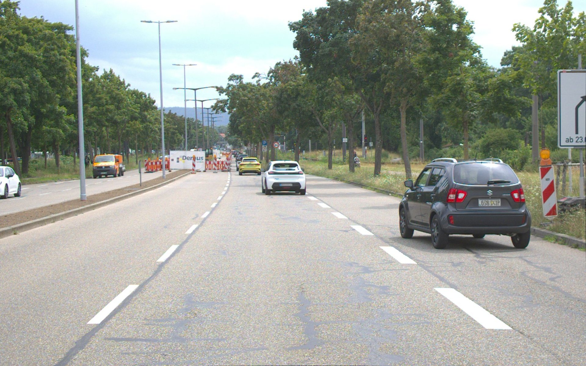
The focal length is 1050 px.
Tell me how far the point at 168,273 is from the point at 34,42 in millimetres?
61416

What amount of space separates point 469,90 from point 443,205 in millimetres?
17693

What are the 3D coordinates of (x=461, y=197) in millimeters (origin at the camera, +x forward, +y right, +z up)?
(17464, 2848, -299)

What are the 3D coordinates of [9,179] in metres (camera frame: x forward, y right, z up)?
(45.28, -12.19, 0.01)

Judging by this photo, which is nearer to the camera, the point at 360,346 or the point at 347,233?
the point at 360,346

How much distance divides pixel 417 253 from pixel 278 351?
9013 mm

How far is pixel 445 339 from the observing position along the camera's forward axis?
9241mm

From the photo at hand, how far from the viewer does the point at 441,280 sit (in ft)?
45.2

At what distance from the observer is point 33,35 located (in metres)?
72.6

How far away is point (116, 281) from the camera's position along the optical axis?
1321 cm

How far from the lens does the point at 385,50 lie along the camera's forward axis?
56.2 m

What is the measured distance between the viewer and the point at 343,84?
69.5 metres

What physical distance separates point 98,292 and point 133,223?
1267cm

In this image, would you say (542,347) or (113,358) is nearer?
(113,358)

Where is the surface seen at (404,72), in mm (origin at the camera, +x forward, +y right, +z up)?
(47074, 5107, 4799)

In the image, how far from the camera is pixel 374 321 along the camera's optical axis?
10.2m

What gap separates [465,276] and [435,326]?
4.45 metres

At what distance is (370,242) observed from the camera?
19341mm

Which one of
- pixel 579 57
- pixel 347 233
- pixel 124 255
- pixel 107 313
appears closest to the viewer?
pixel 107 313

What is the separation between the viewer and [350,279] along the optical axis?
13608mm

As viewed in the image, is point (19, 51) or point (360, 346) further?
point (19, 51)

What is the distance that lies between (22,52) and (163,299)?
62507 millimetres

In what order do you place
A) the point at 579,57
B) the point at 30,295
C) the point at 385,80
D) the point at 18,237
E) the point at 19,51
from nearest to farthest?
the point at 30,295
the point at 18,237
the point at 579,57
the point at 385,80
the point at 19,51
